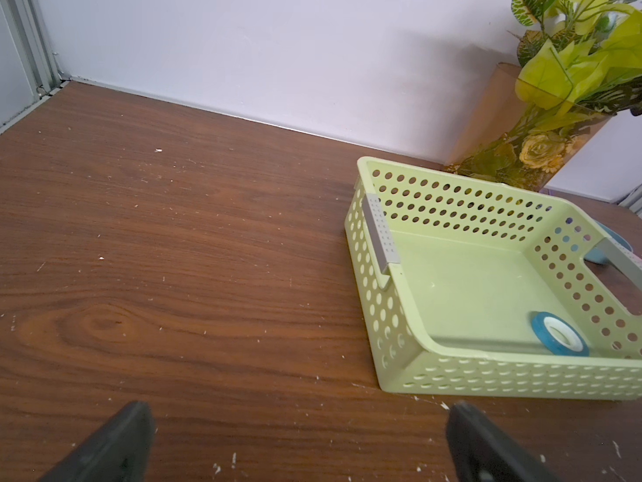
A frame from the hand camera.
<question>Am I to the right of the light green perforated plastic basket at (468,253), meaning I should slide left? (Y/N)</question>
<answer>N</answer>
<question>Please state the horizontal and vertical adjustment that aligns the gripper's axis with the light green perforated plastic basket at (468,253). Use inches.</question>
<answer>Move 8.7 inches right and 4.2 inches down.</answer>
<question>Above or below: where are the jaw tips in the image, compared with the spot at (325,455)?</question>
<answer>The jaw tips appear above the spot at (325,455) in the image.</answer>
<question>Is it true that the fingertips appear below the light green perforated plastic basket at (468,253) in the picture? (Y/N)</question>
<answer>Y.</answer>
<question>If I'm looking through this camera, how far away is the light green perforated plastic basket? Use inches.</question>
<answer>15.3 inches or so.</answer>
